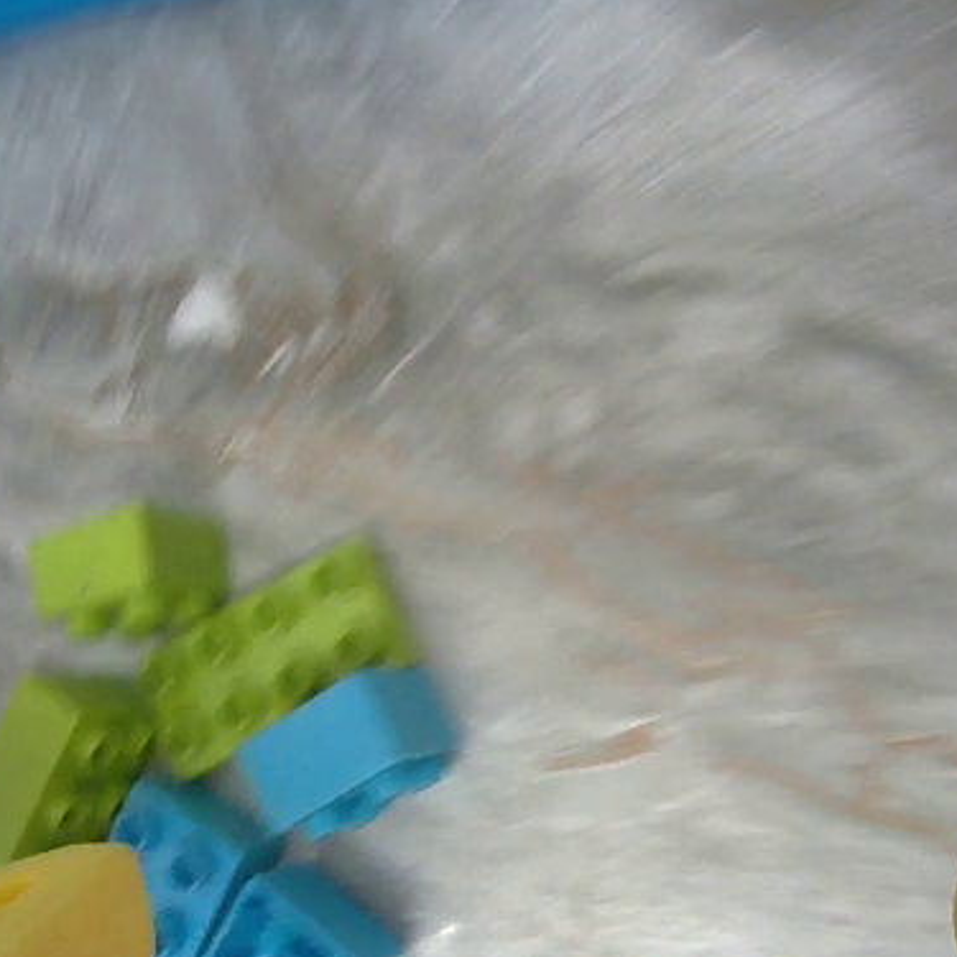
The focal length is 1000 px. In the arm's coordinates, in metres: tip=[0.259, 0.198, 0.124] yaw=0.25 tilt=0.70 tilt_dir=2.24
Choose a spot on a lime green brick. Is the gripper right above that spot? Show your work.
Lime green brick: pixel (325, 621)
Going straight down, the gripper lands at: (737, 782)
Gap right in the image ≈ -0.087 m
Gap up in the image ≈ 0.036 m
Image right, in the arm's axes = (cos(yaw), sin(yaw)) = (cos(0.25), sin(0.25)) = (0.969, 0.247)
Image up, in the arm's axes = (-sin(yaw), cos(yaw)) = (-0.247, 0.969)
Move = gap right × image right + gap up × image up = -0.087 × (0.969, 0.247) + 0.036 × (-0.247, 0.969) = (-0.093, 0.013) m
Goal = tip + move = (0.259, 0.198) + (-0.093, 0.013) = (0.166, 0.211) m
Distance to move = √((-0.093)² + 0.013²) = 0.094 m
Lined up (within 0.02 m)? 0.094 ≥ 0.02, so no
